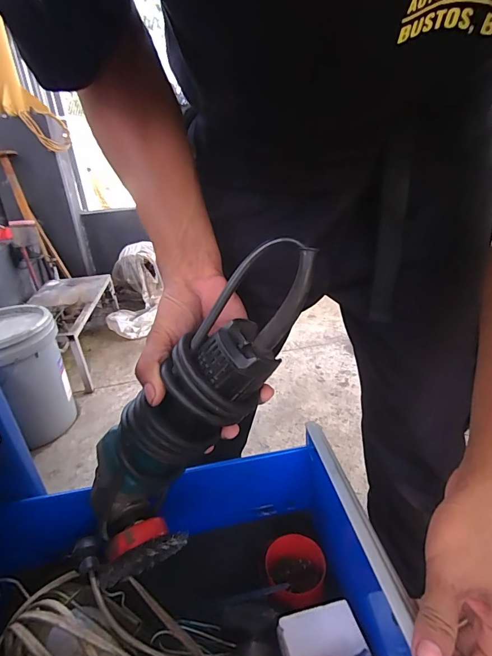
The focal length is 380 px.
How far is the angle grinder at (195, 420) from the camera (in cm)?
33.4
